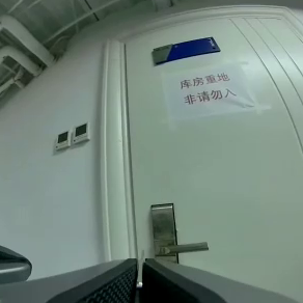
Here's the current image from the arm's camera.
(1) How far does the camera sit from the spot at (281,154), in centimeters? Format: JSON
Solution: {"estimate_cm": 40.5}
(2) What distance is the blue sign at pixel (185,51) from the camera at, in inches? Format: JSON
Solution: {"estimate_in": 25.6}
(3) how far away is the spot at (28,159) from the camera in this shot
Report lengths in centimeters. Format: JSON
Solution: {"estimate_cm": 73.2}
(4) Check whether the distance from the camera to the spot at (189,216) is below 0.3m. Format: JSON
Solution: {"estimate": false}
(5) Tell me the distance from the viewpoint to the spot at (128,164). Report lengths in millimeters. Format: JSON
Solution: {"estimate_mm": 531}
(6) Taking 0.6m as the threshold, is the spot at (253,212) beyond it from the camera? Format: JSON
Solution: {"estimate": false}
